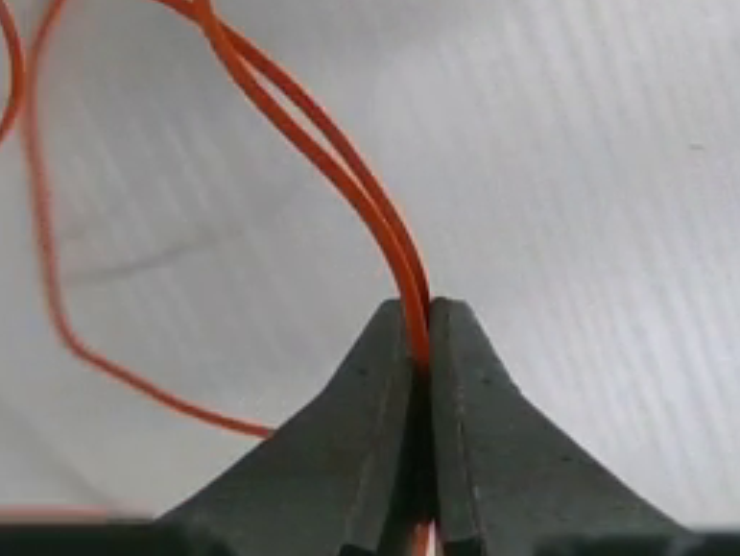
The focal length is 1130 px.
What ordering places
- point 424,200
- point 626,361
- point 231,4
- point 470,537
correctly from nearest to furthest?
1. point 470,537
2. point 231,4
3. point 424,200
4. point 626,361

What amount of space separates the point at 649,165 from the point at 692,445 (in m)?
0.07

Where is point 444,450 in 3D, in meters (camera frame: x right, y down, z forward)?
(0.006, 0.014, 0.094)

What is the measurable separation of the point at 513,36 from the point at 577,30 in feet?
0.04

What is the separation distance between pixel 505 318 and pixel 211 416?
0.06 meters

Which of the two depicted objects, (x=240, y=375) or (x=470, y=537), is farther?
(x=240, y=375)

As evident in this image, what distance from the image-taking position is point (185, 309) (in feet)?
0.71

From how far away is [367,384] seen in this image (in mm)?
111

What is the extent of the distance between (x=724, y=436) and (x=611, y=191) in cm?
6.7

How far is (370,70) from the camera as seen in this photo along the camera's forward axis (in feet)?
0.63

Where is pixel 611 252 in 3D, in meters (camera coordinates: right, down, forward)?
(0.046, -0.005, 0.213)

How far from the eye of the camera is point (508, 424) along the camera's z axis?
100 mm

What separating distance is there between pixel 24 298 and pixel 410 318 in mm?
106

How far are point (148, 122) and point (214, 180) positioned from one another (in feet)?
0.05

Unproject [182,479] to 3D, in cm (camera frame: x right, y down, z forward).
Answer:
(-3.8, 4.1, 23.9)

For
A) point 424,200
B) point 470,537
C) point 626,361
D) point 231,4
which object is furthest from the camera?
point 626,361

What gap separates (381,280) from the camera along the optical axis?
214 mm

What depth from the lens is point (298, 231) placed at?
0.21 m

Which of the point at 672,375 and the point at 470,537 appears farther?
the point at 672,375

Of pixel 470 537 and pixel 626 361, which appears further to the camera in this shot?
pixel 626 361

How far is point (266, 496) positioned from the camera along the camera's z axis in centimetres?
8.4

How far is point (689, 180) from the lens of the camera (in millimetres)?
205

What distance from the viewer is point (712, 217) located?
21.0 centimetres
